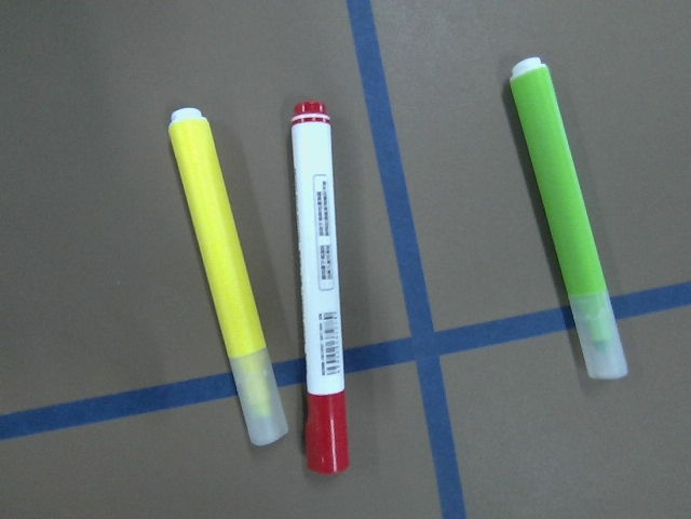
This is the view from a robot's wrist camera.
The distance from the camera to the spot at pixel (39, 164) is 202 millimeters.
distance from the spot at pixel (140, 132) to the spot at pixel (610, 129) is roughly 197 millimeters
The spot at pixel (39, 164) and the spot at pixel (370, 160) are 135 millimeters apart.
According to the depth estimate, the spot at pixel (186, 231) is 205 millimeters from the camera.
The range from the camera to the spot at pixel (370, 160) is 208 millimeters.
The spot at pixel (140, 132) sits 204 millimeters from the camera.
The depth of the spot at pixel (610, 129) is 213 millimeters.
